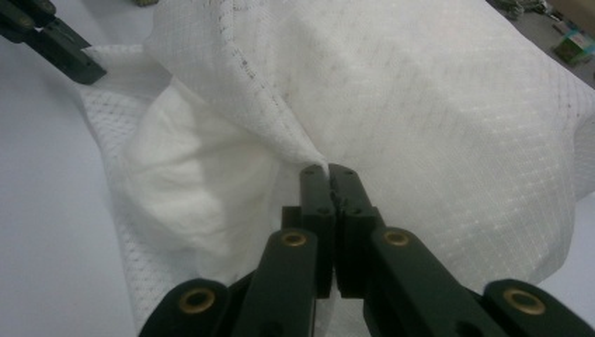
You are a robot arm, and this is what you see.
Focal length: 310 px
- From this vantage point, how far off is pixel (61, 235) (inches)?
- 7.7 inches
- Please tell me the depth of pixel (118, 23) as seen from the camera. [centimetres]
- 27.9 centimetres
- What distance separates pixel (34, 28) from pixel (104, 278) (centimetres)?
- 17.3 centimetres
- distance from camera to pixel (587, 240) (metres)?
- 0.274 metres
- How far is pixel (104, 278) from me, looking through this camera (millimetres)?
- 189 millimetres
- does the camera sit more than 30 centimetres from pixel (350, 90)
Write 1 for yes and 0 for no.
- 0
